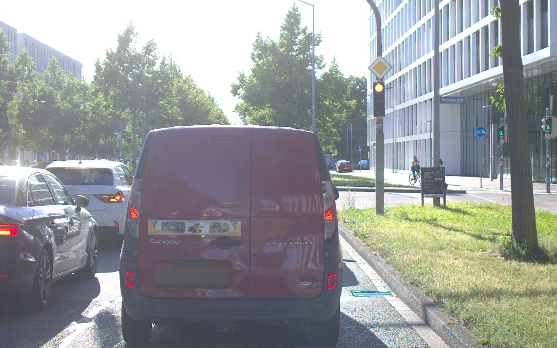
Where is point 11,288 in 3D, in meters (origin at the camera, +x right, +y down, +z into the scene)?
(-2.39, 1.05, 8.95)

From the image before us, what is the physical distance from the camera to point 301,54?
2721 inches

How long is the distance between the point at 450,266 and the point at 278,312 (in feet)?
17.7

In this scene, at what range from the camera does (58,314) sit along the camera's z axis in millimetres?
9586

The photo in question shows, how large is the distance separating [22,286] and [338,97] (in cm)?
6067

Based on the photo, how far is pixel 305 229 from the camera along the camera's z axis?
751cm

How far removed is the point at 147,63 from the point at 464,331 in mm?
61133

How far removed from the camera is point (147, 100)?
68.1m

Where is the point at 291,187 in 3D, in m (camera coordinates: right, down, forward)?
(0.11, 0.13, 7.52)

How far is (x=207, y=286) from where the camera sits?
24.8 feet

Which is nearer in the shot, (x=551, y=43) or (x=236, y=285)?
(x=236, y=285)

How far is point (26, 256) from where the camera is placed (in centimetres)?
910

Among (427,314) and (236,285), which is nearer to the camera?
(236,285)

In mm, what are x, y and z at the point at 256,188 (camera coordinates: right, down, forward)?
(-151, 131, 7496)

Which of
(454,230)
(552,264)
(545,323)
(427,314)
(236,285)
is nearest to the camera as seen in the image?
(236,285)

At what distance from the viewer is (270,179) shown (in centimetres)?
749

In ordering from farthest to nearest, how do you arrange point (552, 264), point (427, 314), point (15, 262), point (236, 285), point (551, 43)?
point (551, 43), point (552, 264), point (427, 314), point (15, 262), point (236, 285)

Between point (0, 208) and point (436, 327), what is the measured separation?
418 cm

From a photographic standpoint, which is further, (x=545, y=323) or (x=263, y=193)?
(x=545, y=323)

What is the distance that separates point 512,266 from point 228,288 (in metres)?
6.12

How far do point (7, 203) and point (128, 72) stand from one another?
192 ft

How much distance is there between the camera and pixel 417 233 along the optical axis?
17660 millimetres

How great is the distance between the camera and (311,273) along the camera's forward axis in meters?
7.52
